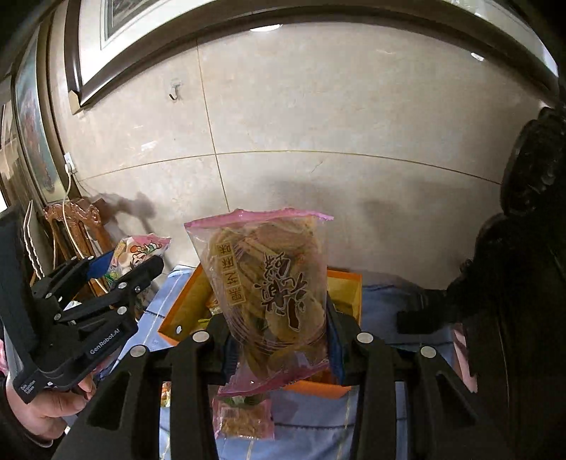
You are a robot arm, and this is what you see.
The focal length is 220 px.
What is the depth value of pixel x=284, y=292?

8.7 cm

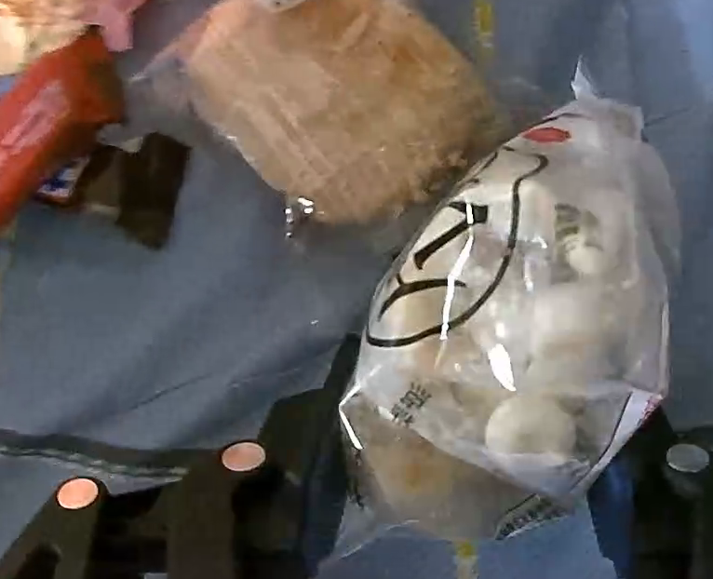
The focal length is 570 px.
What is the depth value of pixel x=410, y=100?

12.0 cm

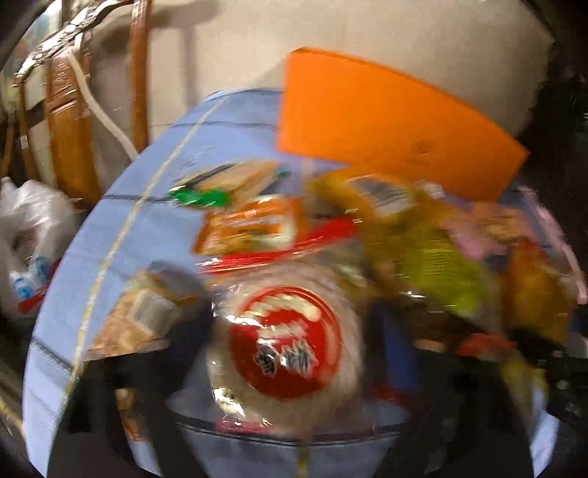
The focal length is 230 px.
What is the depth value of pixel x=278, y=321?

8.6 cm

